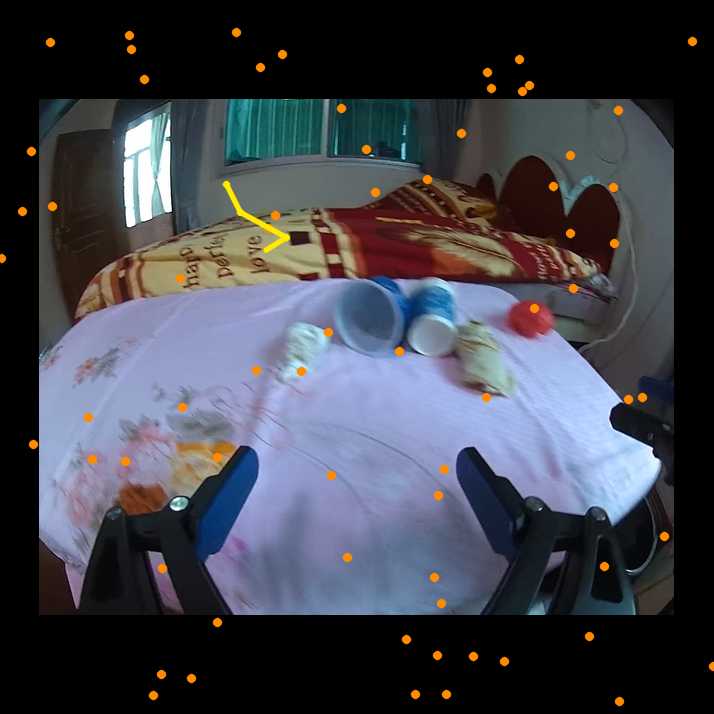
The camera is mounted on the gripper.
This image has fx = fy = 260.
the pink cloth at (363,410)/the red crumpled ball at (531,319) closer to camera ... the pink cloth
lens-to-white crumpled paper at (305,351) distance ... 25.4cm
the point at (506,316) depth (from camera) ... 40.8cm
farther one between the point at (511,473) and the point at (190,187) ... the point at (190,187)
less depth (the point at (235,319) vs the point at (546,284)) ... the point at (235,319)
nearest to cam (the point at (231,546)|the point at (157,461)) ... the point at (231,546)
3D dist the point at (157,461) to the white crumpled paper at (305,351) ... 17.6cm
